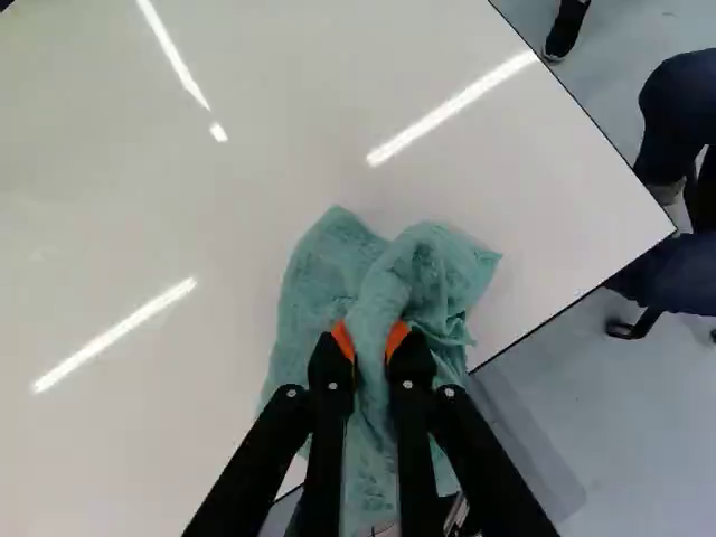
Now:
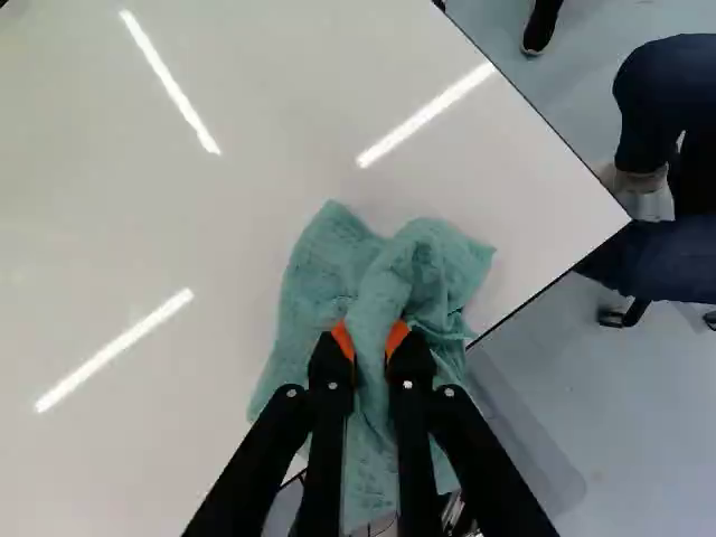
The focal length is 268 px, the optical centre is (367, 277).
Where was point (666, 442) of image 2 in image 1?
[667, 455]
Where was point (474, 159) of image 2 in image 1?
[521, 159]
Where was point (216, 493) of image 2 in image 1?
on the gripper
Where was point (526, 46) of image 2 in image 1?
[548, 51]
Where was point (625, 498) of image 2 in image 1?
[623, 508]
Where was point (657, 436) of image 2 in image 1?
[658, 449]
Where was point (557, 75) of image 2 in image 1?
[578, 82]
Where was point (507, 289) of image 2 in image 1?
[548, 291]
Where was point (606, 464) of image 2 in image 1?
[606, 474]
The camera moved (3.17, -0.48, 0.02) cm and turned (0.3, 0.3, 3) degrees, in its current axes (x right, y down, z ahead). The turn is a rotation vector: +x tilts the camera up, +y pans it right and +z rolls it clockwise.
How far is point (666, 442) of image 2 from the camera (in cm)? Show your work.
In image 1: (667, 455)
Lens distortion: too large to triangulate
Depth ≈ 88.6 cm
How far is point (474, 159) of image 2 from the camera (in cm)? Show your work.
In image 1: (521, 159)
Lens distortion: small
Corrected for the turn = (521, 159) rotated by (-0.3, -0.3, -3) degrees = (512, 153)
Parallax in x = 512 - 474 = 38 px
Pixels from centre = 512 - 367 = 145 px
Depth = (focal length * move right - pixels from centre * move ahead) / parallax = (268 * 3.17 - 145 * 0.02) / 38 = (849.56 - 2.9) / 38 = 846.66 / 38 = 22.3 cm
